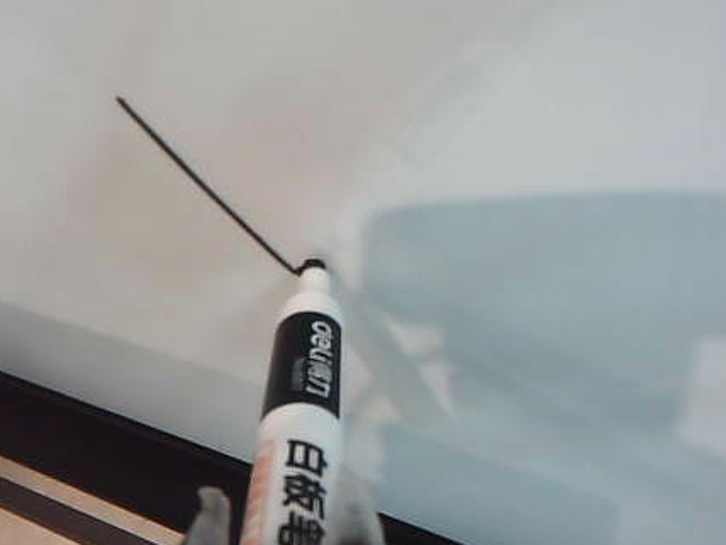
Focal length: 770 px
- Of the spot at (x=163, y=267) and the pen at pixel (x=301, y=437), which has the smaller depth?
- the pen at pixel (x=301, y=437)
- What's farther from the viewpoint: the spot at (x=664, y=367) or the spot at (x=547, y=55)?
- the spot at (x=664, y=367)
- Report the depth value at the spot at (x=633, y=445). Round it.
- about 8 inches
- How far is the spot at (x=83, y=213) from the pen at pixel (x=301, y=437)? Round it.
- about 5 inches
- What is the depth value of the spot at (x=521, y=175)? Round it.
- about 5 inches
